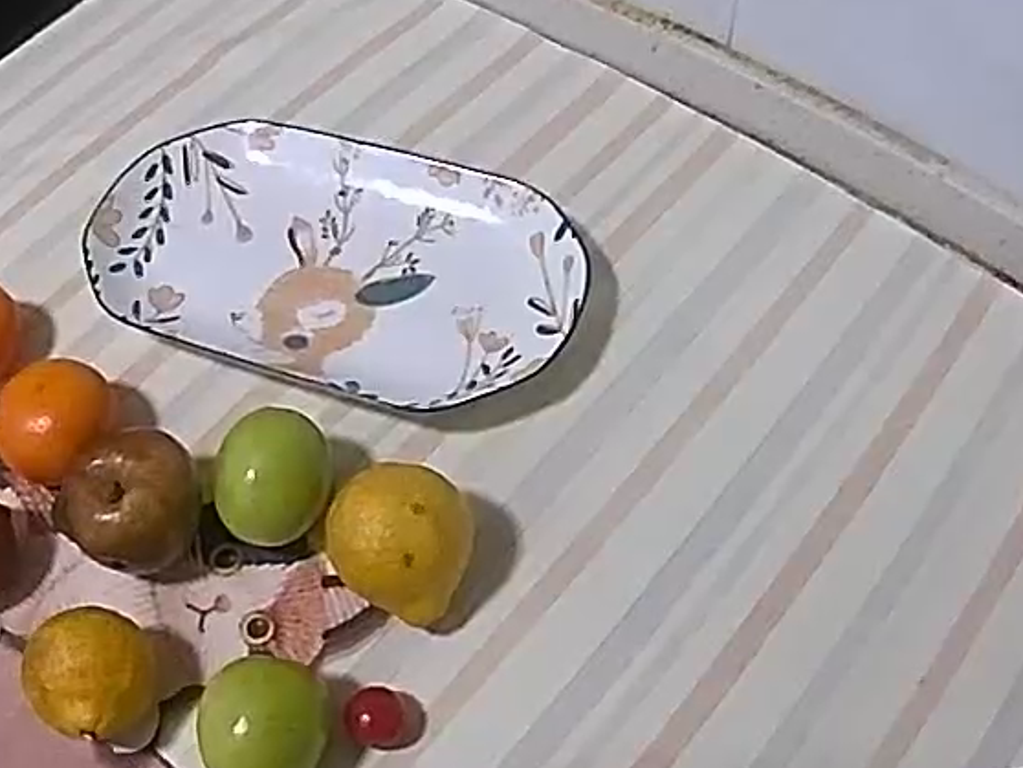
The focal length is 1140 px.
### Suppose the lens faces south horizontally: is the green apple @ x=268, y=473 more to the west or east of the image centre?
east

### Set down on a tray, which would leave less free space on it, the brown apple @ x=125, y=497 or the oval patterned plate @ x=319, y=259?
the oval patterned plate

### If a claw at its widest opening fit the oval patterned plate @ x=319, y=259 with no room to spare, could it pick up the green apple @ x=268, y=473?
yes

